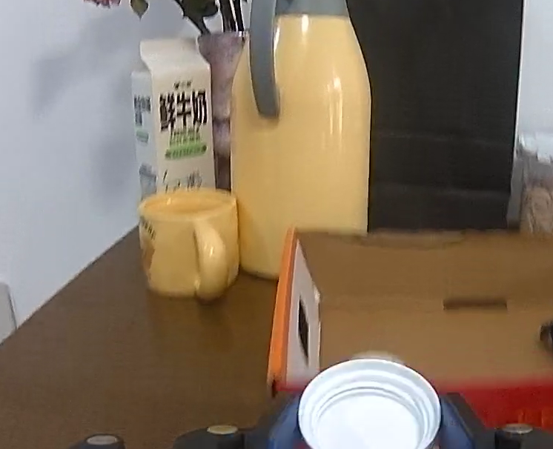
The camera is separated from the surface at [445, 162] by 24.1 in.
The camera is separated from the surface at [15, 8] by 30.7 in.
The camera is separated from the surface at [504, 32] by 21.6 in.
The camera is separated from the surface at [283, 313] by 12.2 in.
The camera is separated from the surface at [525, 442] by 3.5 in.
The camera is separated from the surface at [290, 199] by 20.1 in.
The real-world distance between the surface at [504, 32] and the surface at [273, 203] is approximately 12.5 in.
